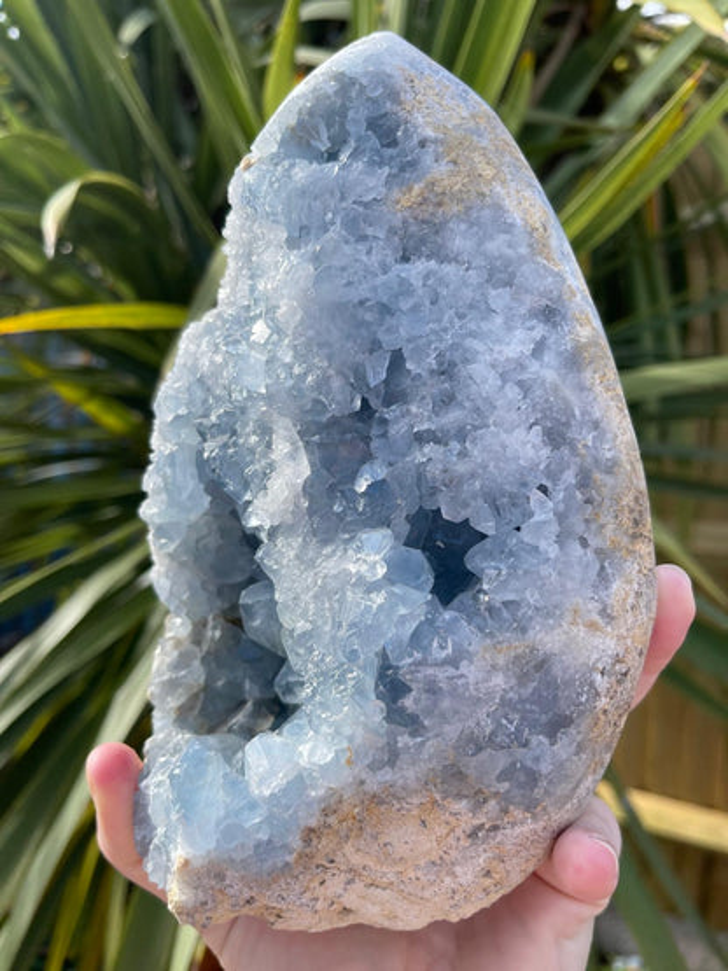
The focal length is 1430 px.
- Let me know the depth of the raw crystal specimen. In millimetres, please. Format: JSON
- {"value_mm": 313}
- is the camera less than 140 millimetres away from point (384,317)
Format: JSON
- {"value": false}
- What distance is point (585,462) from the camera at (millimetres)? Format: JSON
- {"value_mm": 313}
